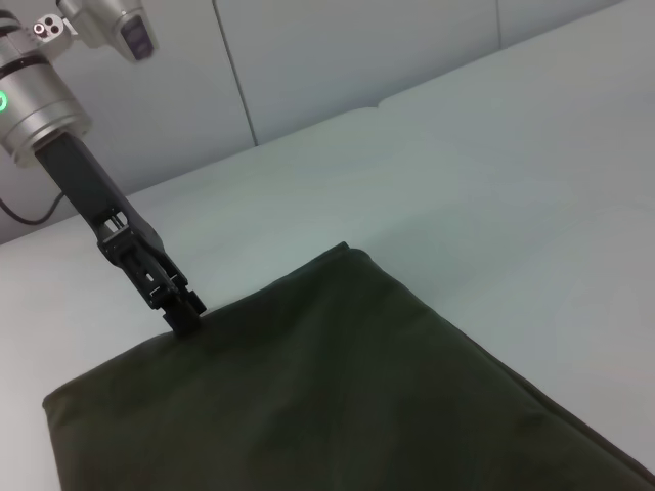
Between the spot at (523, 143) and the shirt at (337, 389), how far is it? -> Best guess: 35.7 centimeters.
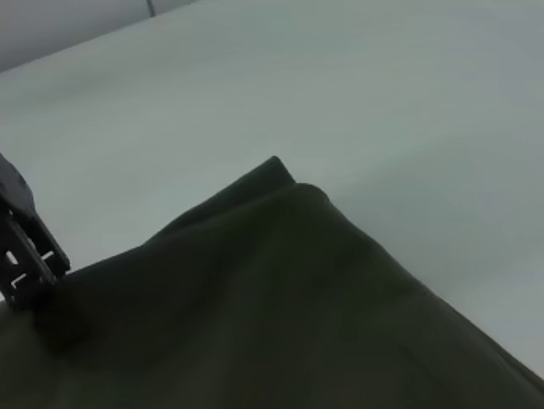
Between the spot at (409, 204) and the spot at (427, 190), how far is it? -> Best guess: 1.5 centimeters.
